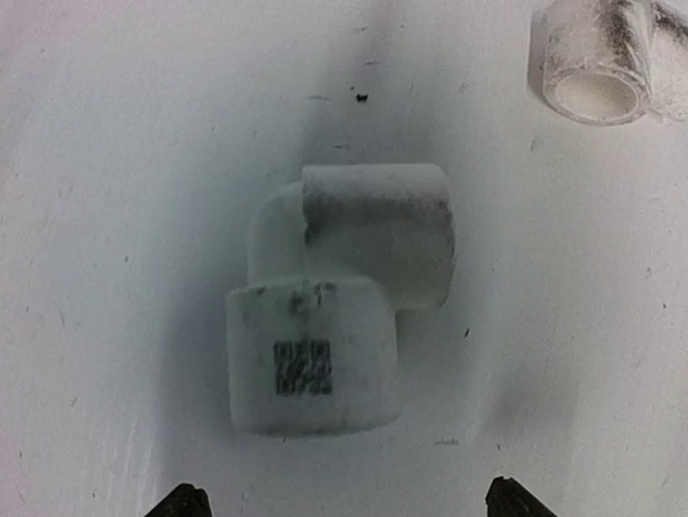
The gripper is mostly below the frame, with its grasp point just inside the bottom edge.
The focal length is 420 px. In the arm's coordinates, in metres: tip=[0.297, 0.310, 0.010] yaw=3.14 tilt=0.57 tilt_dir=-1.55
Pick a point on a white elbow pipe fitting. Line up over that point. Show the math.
White elbow pipe fitting: pixel (341, 307)
Going straight down, the gripper lands at: (354, 488)
Error right in the picture ≈ -0.002 m
Error up in the picture ≈ 0.047 m
Picture right, in the arm's axes = (cos(yaw), sin(yaw)) = (cos(3.14), sin(3.14)) = (-1.000, 0.002)
Picture up, in the arm's axes = (-sin(yaw), cos(yaw)) = (-0.002, -1.000)
Move = error right × picture right + error up × picture up = -0.002 × (-1.000, 0.002) + 0.047 × (-0.002, -1.000) = (0.002, -0.047) m
Target = tip + move = (0.297, 0.310) + (0.002, -0.047) = (0.299, 0.263) m
Length of the move = √(0.002² + (-0.047)²) = 0.047 m
Already lined up (within 0.02 m)? 0.047 ≥ 0.02, so no
